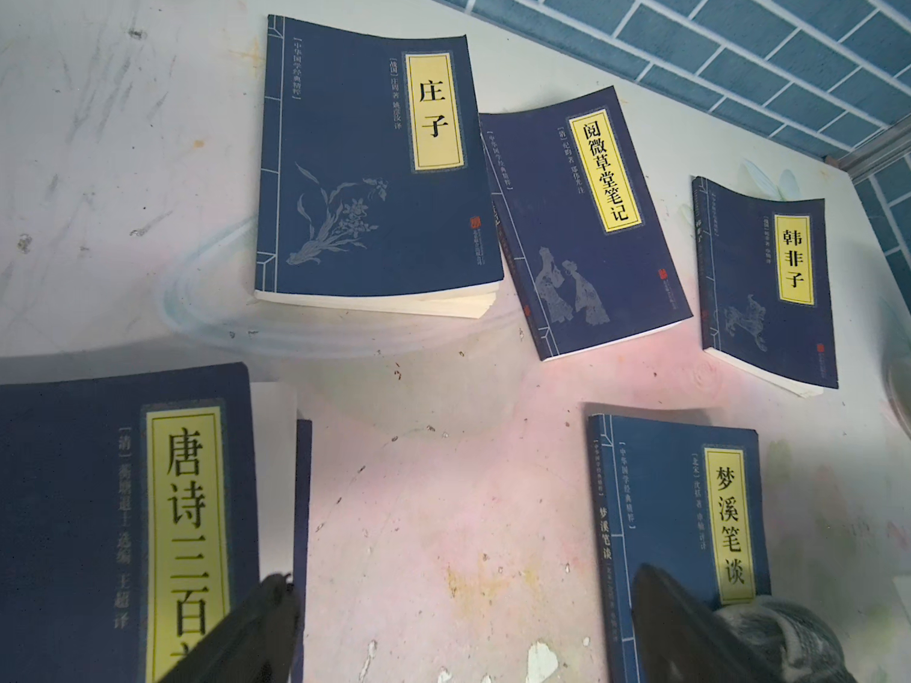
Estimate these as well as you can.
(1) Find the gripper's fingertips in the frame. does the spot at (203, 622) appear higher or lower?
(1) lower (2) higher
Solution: (1) lower
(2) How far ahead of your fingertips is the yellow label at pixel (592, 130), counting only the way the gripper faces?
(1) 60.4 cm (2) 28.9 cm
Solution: (2) 28.9 cm
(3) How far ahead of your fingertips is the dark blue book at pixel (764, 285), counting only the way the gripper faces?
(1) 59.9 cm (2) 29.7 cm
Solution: (2) 29.7 cm
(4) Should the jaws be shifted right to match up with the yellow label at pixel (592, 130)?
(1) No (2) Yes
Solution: (2) Yes
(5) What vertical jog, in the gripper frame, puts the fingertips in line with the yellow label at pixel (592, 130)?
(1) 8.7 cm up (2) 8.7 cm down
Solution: (1) 8.7 cm up
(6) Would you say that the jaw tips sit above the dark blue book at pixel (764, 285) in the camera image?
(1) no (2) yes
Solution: (1) no
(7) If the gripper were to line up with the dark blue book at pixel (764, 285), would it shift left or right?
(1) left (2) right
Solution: (2) right
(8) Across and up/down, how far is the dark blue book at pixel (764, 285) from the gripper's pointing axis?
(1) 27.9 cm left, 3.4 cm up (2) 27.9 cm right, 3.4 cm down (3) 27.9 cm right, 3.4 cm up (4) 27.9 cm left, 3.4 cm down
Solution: (2) 27.9 cm right, 3.4 cm down
